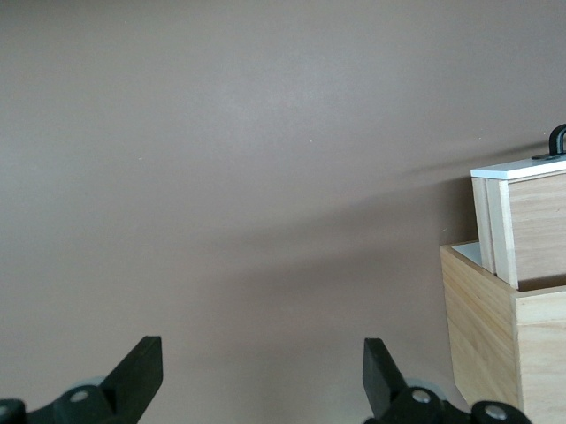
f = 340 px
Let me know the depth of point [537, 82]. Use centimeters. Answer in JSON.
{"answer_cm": 50.0}
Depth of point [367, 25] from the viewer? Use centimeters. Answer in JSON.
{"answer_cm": 49.4}
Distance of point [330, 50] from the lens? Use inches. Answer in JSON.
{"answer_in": 19.8}
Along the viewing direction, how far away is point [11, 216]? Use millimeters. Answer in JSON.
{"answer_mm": 576}
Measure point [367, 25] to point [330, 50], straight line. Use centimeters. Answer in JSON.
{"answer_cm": 6.3}
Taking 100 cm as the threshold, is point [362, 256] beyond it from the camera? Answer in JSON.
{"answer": false}
